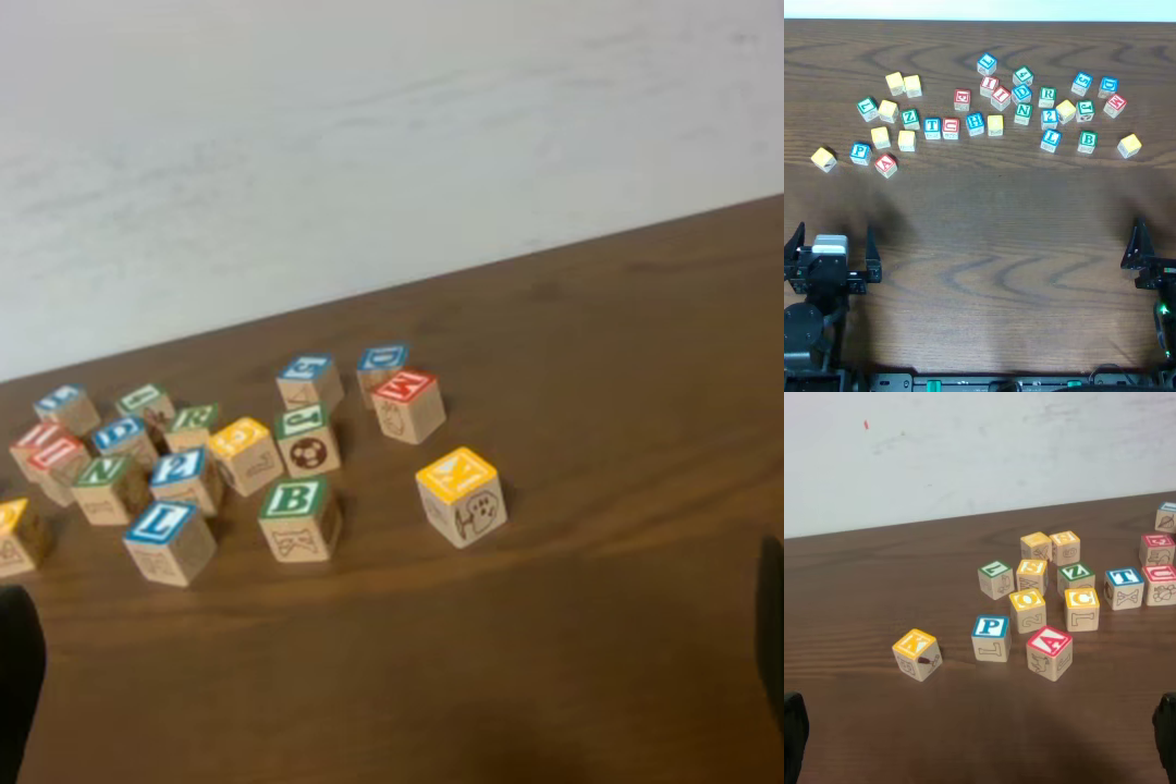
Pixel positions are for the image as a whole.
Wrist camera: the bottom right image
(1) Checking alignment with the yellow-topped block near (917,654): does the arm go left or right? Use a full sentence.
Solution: To center on the yellow-topped block near (917,654), the arm must translate left.
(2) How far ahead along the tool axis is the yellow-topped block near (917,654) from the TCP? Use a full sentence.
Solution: Ignoring sideways offset, the yellow-topped block near (917,654) is ahead of the fingertips along the gripper's pointing direction by 17.9cm.
